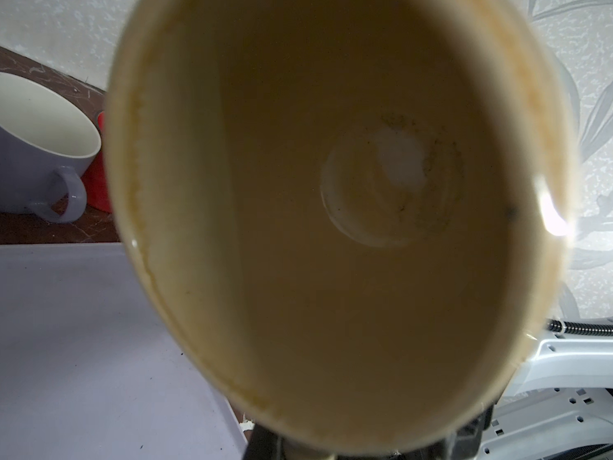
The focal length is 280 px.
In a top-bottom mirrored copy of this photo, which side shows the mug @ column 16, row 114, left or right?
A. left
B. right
A.

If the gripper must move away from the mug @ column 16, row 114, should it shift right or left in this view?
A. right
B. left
A.

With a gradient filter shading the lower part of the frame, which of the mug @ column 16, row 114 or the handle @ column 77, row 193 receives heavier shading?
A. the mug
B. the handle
B.

